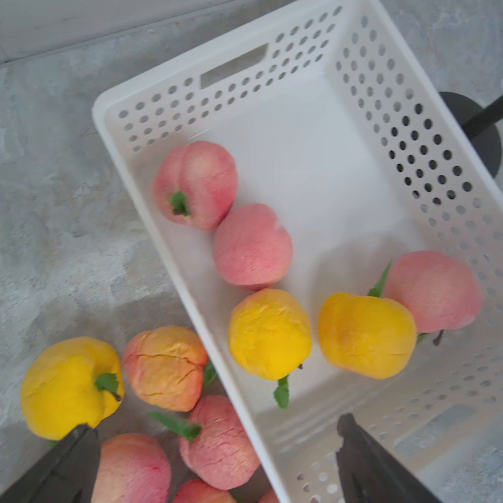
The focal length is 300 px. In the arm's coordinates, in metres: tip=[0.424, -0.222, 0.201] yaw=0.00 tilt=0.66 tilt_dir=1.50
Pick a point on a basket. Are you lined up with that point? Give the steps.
Basket: pixel (403, 148)
Spot straight below the gripper: (210, 366)
Gap right in the image: about 0.179 m
Gap up in the image: about 0.182 m
Image right, in the arm's axes = (cos(yaw), sin(yaw)) = (cos(0.00), sin(0.00)) = (1.000, 0.000)
Image up, in the arm's axes = (-sin(yaw), cos(yaw)) = (0.000, 1.000)
Move = gap right * image right + gap up * image up = 0.179 * (1.000, 0.000) + 0.182 * (0.000, 1.000) = (0.179, 0.182) m
Goal = tip + move = (0.424, -0.222) + (0.179, 0.182) = (0.603, -0.040) m
Length of the move = sqrt(0.179^2 + 0.182^2) = 0.255 m
Lined up (within 0.02 m)? 0.255 >= 0.02, so no
